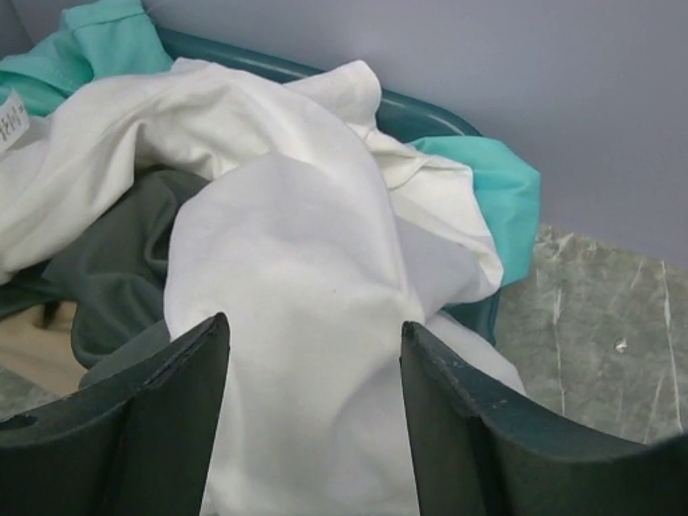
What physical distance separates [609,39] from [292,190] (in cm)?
21.1

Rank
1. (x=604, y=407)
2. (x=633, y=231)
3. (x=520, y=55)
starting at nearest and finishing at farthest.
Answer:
(x=520, y=55) < (x=604, y=407) < (x=633, y=231)

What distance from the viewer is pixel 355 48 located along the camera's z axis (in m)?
0.369

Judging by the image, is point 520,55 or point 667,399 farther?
point 667,399

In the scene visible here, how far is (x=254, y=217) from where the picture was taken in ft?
0.763

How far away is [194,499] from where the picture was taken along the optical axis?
0.116m

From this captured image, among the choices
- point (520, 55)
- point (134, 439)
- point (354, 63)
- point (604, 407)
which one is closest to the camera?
point (134, 439)

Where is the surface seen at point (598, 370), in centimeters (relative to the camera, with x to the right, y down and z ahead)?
(20.5, 9.1, 42.1)

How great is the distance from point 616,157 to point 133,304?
345 millimetres

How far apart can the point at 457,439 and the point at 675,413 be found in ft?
1.395

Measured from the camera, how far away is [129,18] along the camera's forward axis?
1.210 ft

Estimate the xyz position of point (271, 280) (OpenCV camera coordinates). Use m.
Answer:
(-0.029, 0.009, 0.209)

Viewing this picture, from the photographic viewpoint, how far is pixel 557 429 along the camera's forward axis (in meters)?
0.074

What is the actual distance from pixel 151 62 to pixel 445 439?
36.9cm

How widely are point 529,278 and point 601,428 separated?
0.129m

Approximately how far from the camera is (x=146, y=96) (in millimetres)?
291

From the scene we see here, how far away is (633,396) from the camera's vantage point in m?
0.417

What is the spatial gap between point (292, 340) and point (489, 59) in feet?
0.796

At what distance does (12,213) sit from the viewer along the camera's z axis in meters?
0.262

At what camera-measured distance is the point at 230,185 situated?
249 millimetres

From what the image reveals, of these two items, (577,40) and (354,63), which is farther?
(354,63)

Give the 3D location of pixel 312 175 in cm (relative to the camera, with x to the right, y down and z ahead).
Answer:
(-1.6, -4.1, 26.6)

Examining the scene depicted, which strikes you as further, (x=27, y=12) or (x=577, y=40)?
(x=27, y=12)
